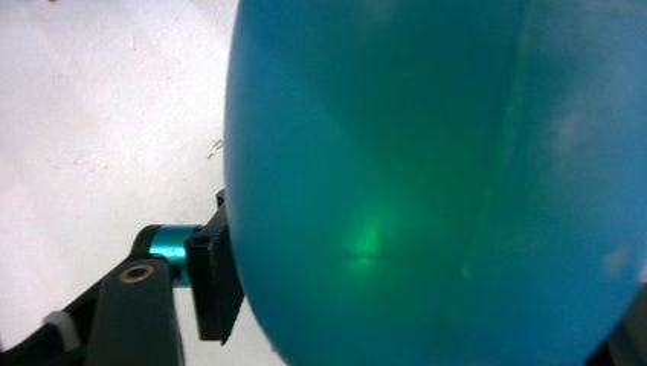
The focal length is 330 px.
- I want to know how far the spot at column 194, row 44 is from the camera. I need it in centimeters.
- About 23.7 cm from the camera.
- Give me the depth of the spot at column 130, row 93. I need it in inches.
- The depth is 8.8 in.
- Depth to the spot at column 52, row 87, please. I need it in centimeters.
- It's 22.5 cm away.
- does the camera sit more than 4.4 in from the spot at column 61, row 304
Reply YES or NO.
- YES
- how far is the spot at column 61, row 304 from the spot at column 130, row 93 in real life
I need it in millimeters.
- Around 134 mm, point to point.
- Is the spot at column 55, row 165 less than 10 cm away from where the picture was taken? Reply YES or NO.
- NO
